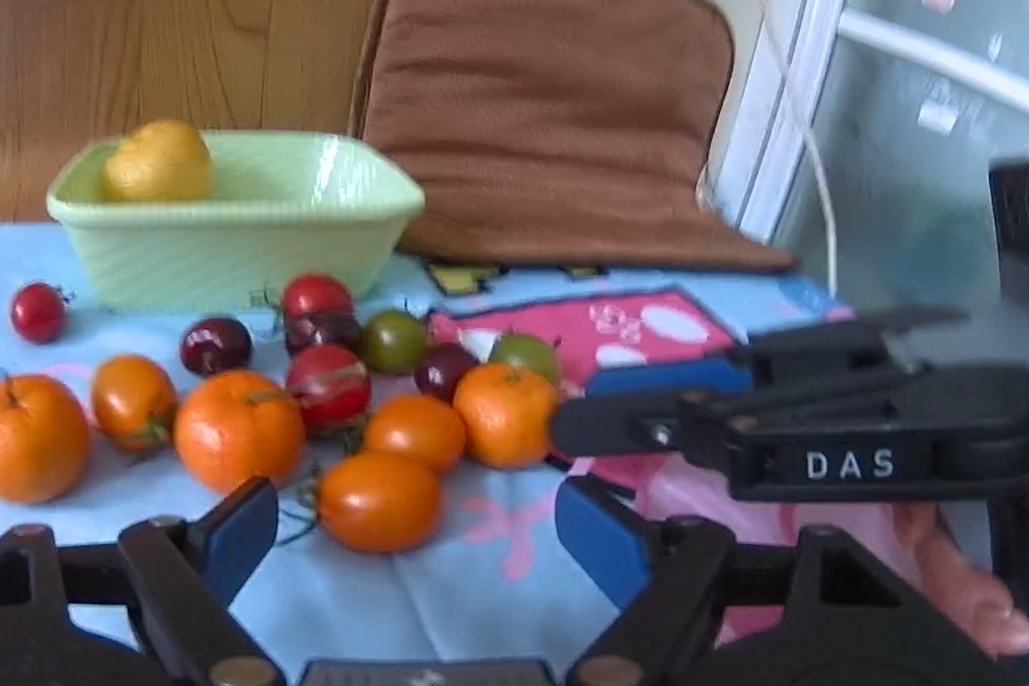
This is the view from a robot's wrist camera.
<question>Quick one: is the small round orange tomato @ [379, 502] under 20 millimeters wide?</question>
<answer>No.</answer>
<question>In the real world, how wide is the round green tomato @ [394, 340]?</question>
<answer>26 millimeters.</answer>
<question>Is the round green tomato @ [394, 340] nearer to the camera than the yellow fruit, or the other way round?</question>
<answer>The round green tomato.</answer>
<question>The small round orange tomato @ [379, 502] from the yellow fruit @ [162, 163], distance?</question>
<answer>237 millimeters.</answer>
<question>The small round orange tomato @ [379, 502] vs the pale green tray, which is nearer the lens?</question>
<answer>The small round orange tomato.</answer>
